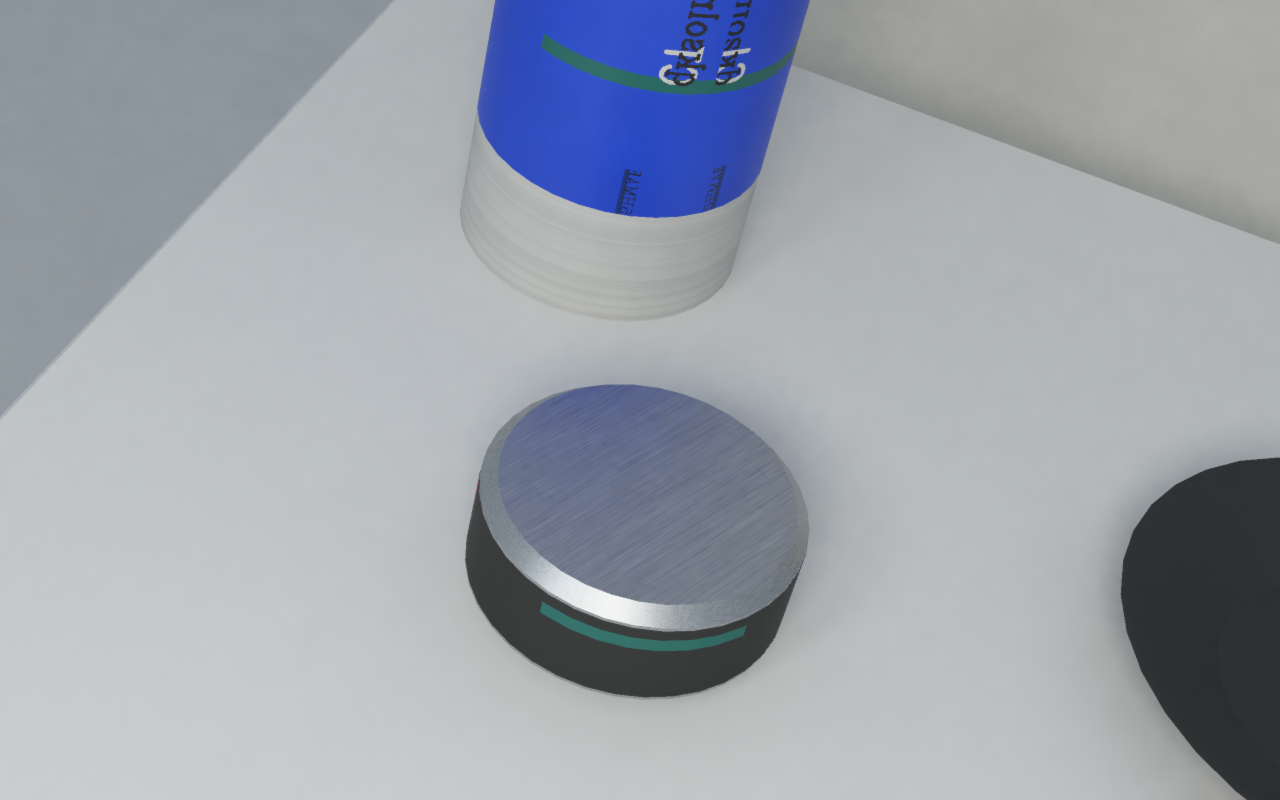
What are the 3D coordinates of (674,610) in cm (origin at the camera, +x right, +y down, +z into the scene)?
(0.8, 5.0, 49.9)

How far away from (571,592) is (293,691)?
7.1 cm

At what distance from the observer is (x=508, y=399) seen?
1.943 feet

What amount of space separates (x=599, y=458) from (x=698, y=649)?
57mm

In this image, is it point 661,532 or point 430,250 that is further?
point 430,250

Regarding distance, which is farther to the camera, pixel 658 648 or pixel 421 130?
pixel 421 130

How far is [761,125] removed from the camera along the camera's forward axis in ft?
1.97

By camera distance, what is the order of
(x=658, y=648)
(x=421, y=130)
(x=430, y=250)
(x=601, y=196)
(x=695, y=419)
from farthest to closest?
(x=421, y=130) → (x=430, y=250) → (x=601, y=196) → (x=695, y=419) → (x=658, y=648)

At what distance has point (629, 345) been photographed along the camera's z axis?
61.9cm

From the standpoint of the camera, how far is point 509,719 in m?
0.51

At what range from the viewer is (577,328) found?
0.62 m

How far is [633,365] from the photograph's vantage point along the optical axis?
0.61 m

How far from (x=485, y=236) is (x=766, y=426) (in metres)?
0.10

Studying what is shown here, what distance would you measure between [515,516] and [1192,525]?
0.20 meters

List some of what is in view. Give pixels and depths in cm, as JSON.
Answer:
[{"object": "can", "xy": [634, 541], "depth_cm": 51.2}]

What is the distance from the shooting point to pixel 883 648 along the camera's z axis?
550mm

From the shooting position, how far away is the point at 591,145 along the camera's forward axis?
584 mm

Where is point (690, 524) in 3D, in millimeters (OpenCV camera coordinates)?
(13, 31, 520)
